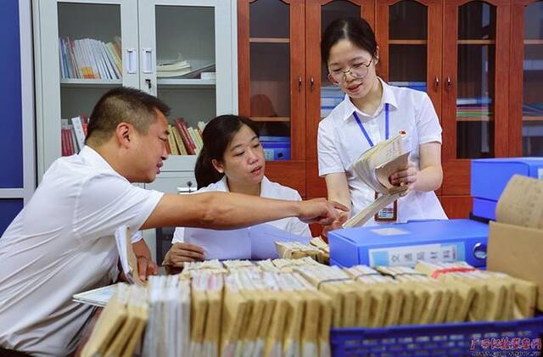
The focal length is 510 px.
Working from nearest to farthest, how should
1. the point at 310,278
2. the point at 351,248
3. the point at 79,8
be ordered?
the point at 310,278
the point at 351,248
the point at 79,8

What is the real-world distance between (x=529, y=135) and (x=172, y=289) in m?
2.64

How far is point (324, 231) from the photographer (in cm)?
139

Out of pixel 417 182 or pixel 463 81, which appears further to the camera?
pixel 463 81

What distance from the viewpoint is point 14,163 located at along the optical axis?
2.45m

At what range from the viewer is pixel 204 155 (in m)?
1.97

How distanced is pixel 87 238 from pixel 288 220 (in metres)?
0.86

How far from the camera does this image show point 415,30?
2.66 meters

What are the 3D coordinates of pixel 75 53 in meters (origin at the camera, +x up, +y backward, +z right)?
(0.63, -2.54, -0.98)

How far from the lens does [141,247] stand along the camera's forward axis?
1.67 m

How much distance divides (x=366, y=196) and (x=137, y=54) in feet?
4.73

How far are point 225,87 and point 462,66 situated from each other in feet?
4.15

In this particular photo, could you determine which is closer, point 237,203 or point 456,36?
point 237,203

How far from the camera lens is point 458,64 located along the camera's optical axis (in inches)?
105

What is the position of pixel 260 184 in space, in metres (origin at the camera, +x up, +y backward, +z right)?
(-0.02, -1.89, -0.04)

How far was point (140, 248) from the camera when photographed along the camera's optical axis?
1.65 meters

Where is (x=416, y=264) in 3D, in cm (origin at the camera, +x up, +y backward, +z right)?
(-13, -77, 22)

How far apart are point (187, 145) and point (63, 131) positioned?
0.61 metres

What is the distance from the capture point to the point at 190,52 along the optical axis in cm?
264

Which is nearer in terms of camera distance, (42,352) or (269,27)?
(42,352)

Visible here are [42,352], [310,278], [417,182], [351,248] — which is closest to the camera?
[310,278]

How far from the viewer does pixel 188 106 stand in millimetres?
2662

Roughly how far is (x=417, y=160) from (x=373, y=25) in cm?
116
